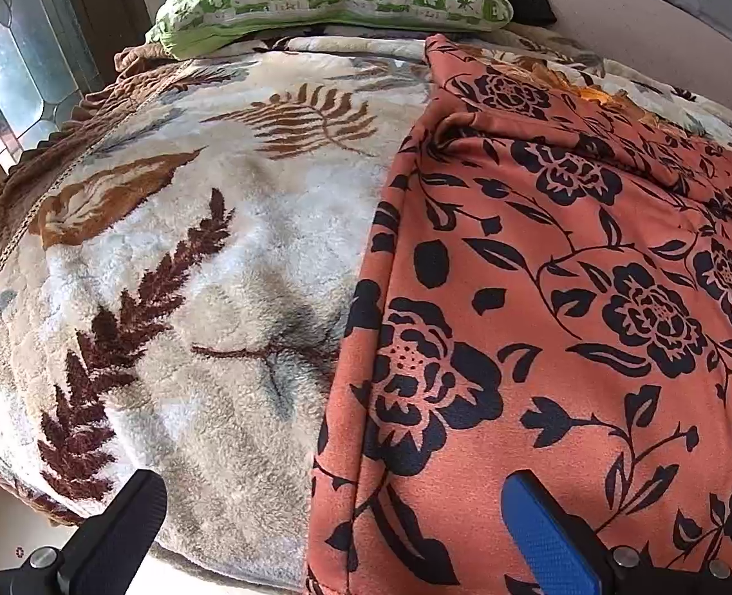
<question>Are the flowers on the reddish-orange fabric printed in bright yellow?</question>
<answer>No, they're black or very dark.</answer>
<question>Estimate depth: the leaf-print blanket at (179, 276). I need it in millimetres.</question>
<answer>195 mm</answer>
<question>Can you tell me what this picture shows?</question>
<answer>It shows a bed-like surface covered with a cream blanket with brown leaves and a reddish-orange fabric with dark flowers, with a green patterned item at the far end and two gripper fingers in the foreground.</answer>
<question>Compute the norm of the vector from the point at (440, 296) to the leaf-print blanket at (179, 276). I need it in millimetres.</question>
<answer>135 mm</answer>
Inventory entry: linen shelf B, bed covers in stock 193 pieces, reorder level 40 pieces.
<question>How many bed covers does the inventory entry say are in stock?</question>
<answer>The entry lists 193 pieces in stock.</answer>
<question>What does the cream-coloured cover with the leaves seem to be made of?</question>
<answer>It seems to be made of a soft, fluffy plush or fleece fabric.</answer>
